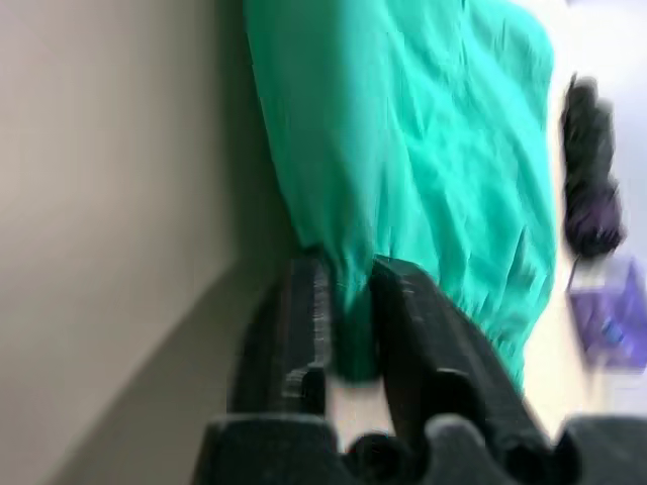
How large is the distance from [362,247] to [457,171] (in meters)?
0.095

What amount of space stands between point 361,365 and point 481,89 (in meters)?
0.160

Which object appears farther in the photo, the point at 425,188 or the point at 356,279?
the point at 425,188

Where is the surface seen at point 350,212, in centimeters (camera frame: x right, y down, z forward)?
(0.6, -0.6, 8.7)

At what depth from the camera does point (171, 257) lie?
0.097 m

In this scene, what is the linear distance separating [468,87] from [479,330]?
150 millimetres

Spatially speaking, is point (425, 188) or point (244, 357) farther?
point (425, 188)

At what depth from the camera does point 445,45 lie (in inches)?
6.88

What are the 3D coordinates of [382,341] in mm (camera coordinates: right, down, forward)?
(12, 19, 77)

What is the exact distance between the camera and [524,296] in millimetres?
184

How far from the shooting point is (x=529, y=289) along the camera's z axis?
186mm

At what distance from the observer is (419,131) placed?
6.07 inches

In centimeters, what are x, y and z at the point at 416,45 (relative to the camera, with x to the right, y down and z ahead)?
(3.9, -8.1, 16.3)

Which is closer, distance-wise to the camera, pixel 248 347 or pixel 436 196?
pixel 248 347

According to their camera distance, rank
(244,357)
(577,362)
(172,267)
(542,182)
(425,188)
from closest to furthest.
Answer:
(244,357) → (172,267) → (425,188) → (542,182) → (577,362)

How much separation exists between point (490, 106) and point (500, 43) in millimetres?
47

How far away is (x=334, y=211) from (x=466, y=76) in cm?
13.6

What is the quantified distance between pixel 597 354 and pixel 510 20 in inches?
16.43

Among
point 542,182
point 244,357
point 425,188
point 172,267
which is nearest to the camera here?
point 244,357

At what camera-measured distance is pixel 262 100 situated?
9.7 centimetres

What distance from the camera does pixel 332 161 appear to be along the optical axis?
0.088 metres

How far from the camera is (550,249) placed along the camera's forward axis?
202mm

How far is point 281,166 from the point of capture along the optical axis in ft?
0.310
